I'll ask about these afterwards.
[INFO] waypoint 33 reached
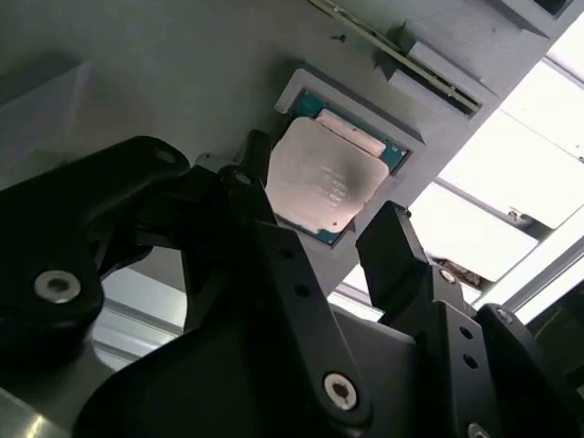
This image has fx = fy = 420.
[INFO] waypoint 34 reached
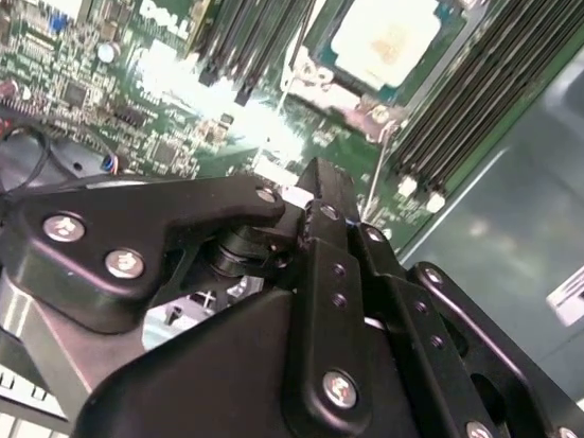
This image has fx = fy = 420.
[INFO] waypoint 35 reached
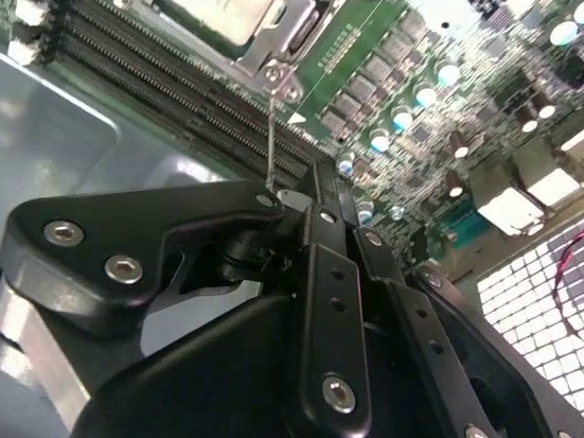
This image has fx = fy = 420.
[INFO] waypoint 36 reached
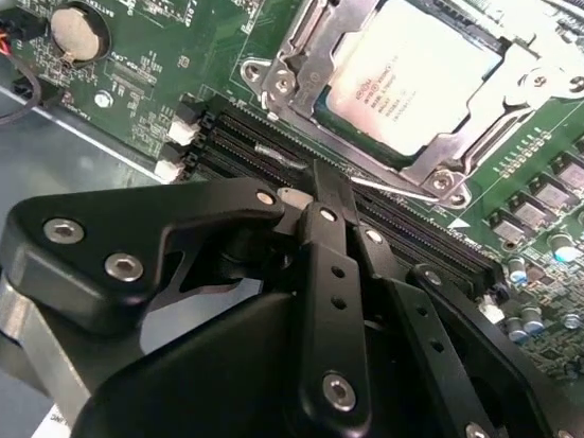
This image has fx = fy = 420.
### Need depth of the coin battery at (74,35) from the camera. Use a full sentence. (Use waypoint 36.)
The distance between the lens and the coin battery at (74,35) is 6.2 inches.

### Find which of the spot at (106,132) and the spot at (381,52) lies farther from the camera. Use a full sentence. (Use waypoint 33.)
Looking at the spot at (106,132) and the spot at (381,52), the one further back is the spot at (106,132).

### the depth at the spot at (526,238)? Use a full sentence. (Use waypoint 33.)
The spot at (526,238) is at a depth of 7.9 inches.

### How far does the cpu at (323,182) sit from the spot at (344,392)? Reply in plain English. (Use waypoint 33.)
Straight-line distance, the spot at (344,392) to the cpu at (323,182): 4.2 inches.

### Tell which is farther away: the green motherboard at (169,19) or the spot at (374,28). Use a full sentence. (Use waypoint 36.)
Of the green motherboard at (169,19) and the spot at (374,28), the one sitting further away is the green motherboard at (169,19).

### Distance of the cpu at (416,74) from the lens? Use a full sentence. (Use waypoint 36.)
The scene depth at the cpu at (416,74) is 5.3 inches.

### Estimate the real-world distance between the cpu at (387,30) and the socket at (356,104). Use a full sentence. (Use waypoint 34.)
The real-world distance between the cpu at (387,30) and the socket at (356,104) is approximately 1.6 inches.

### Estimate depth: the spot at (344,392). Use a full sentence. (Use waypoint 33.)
The z-distance from the camera to the spot at (344,392) is 2.6 inches.

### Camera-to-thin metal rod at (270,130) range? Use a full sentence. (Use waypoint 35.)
The thin metal rod at (270,130) is at a depth of 7.9 inches.

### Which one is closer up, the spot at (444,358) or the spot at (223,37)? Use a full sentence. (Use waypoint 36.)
Comparing the spot at (444,358) and the spot at (223,37), the smaller distance from the camera belongs to the spot at (444,358).

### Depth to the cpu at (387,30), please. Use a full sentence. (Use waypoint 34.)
Along the camera's viewing axis, the cpu at (387,30) is 8.0 inches out.

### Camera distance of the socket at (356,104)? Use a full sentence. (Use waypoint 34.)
The estimated depth of the socket at (356,104) from the camera is 8.9 inches.

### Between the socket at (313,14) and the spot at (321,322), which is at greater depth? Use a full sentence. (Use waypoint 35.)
Of the pair the socket at (313,14) and the spot at (321,322), the one farther out is the socket at (313,14).

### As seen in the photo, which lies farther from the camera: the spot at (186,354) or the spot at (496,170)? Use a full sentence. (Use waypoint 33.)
Of the spot at (186,354) and the spot at (496,170), the more distant from the viewpoint is the spot at (496,170).

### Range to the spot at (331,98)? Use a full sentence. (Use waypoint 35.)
The distance between the lens and the spot at (331,98) is 7.4 inches.

